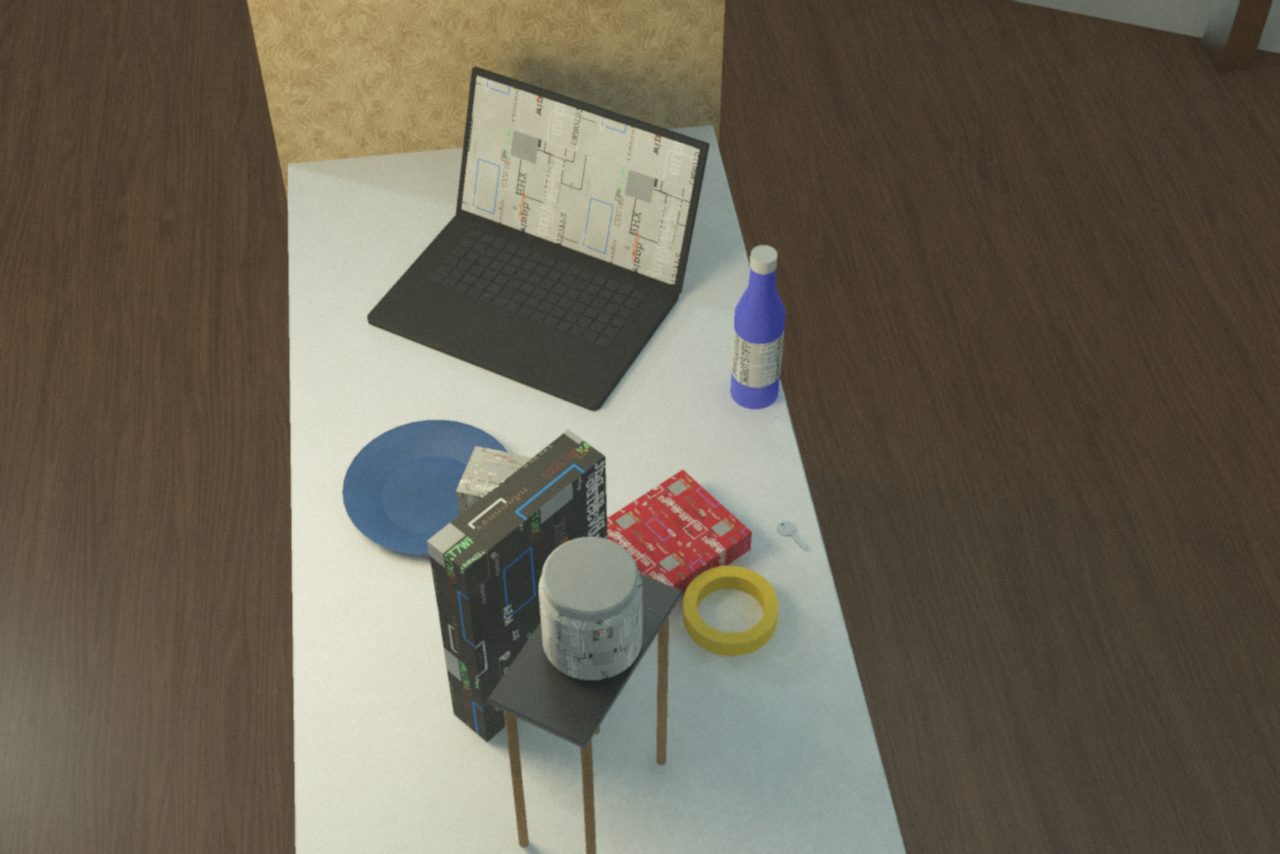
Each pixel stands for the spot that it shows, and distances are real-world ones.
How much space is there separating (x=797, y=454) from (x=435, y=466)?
432 mm

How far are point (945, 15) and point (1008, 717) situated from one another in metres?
1.855

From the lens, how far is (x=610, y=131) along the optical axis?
86.61 inches

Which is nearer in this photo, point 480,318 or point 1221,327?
point 480,318

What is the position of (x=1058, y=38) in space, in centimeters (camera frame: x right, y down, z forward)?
(93.6, -86.9, 389.5)

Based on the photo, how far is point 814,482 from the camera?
119.89 inches

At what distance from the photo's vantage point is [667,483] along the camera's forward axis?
6.611ft

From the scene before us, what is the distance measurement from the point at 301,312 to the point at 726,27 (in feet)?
6.374

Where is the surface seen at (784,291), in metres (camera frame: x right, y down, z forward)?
(0.279, -0.262, 3.361)

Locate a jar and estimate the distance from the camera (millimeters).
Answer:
(591,608), 1467 millimeters

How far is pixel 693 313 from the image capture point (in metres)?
2.246

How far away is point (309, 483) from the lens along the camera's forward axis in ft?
6.755

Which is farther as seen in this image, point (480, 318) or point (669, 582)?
point (480, 318)

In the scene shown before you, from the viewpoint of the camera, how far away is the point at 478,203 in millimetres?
2333

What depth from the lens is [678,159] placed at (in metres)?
2.173

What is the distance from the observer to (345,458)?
6.839ft

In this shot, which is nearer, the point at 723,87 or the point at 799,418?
the point at 799,418

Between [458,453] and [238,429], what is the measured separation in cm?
116.4
